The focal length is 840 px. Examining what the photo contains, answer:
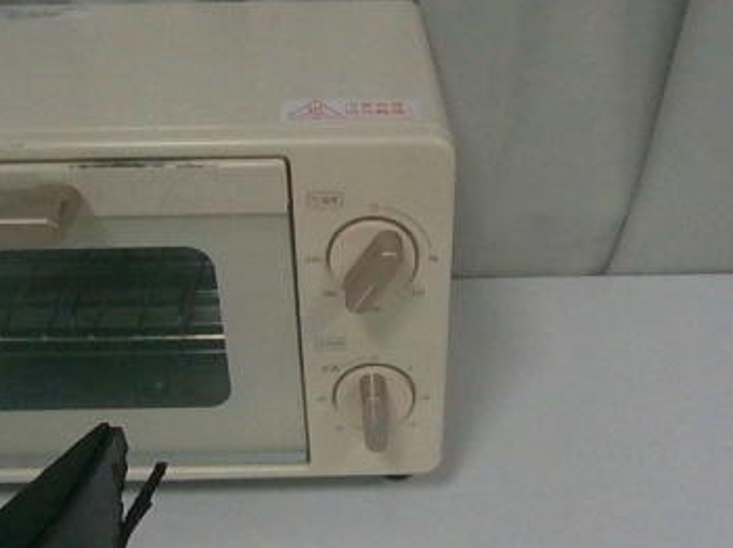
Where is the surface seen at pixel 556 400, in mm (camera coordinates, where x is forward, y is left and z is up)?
(501, -113, -75)

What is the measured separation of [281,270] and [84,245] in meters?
0.079

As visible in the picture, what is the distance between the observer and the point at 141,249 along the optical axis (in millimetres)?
339

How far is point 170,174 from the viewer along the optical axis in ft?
1.036

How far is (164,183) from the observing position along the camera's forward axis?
1.043ft

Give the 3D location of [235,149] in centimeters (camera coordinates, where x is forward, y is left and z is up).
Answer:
(31.4, 5.0, 4.7)

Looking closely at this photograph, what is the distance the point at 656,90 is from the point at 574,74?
2.16 inches

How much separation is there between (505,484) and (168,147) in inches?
10.03

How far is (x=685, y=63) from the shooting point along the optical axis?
1.602 ft

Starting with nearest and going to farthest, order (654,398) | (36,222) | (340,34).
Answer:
(36,222)
(340,34)
(654,398)

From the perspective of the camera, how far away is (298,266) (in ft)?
1.118

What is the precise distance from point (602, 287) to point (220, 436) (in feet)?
1.043

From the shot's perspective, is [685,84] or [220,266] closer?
[220,266]

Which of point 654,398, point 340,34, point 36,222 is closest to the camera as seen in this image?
point 36,222

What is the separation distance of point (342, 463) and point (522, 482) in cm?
10.5

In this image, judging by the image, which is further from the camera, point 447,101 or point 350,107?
point 447,101

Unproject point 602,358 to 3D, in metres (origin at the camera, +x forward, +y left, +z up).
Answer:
(0.532, -0.149, -0.053)

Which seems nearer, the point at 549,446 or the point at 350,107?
the point at 350,107

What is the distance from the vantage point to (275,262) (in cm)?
34.1

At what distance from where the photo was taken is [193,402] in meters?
0.386

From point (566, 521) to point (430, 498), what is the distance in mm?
69

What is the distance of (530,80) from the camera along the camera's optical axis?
0.512m

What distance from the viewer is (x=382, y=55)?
39.4cm
